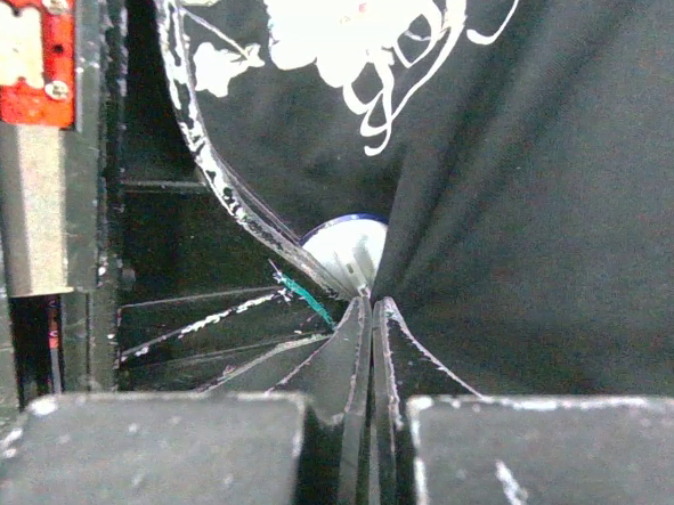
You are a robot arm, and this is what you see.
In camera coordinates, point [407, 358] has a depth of 3.7 inches.
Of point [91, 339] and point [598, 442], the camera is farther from point [91, 339].
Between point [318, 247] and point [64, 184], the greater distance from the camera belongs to point [318, 247].
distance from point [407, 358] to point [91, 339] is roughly 2.5 inches
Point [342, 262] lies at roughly 6.0 inches from the camera.
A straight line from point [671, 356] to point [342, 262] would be 4.2 inches long.
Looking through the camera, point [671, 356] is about 5.7 inches away.
